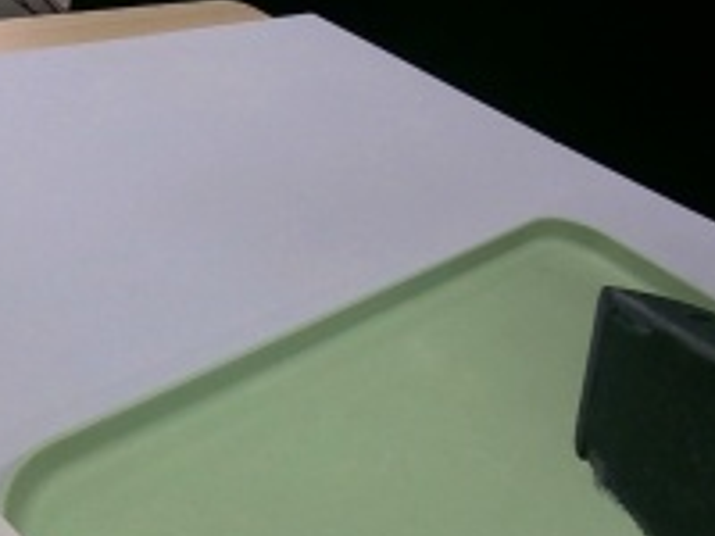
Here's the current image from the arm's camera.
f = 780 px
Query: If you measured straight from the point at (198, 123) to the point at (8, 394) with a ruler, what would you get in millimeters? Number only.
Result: 258
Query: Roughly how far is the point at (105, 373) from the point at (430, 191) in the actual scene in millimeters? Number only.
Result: 266
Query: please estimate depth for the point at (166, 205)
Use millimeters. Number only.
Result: 393
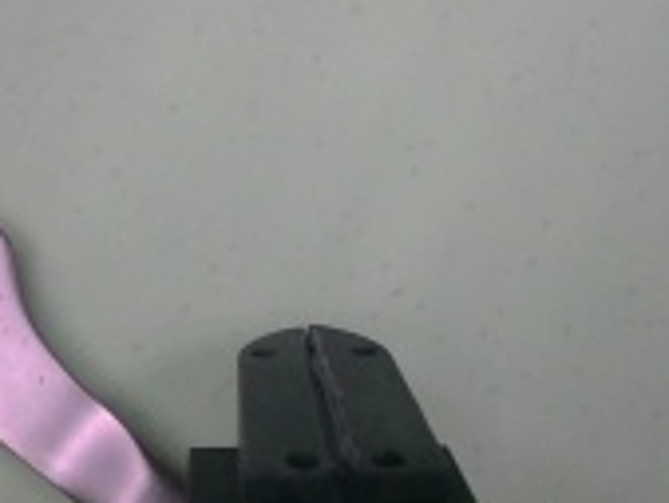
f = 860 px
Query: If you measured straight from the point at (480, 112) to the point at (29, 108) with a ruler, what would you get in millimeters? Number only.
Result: 60
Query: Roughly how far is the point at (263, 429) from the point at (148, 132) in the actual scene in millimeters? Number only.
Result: 50
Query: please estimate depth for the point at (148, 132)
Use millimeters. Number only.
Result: 114
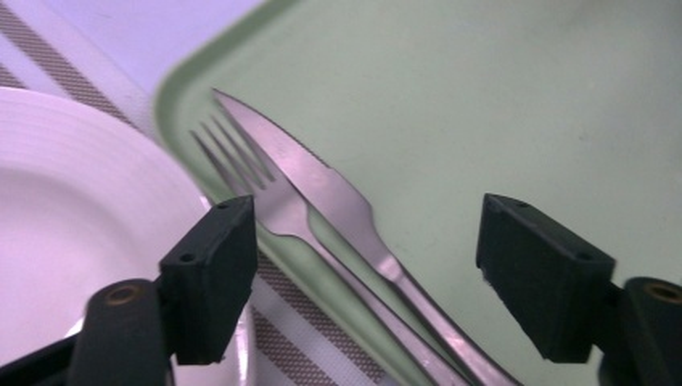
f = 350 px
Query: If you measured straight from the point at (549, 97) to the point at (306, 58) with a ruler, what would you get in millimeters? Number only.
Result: 143
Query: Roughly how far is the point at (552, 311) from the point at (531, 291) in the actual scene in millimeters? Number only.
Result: 7
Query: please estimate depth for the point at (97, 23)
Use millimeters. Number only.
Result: 187
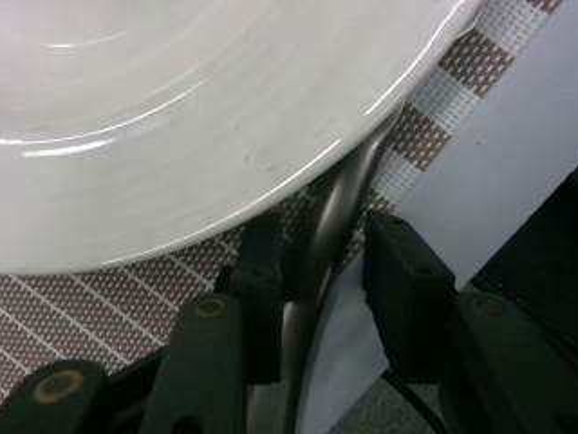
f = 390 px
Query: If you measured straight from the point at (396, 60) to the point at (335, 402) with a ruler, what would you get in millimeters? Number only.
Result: 98
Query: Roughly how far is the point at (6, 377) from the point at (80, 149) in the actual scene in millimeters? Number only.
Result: 95
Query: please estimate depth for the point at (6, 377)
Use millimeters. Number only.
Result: 130
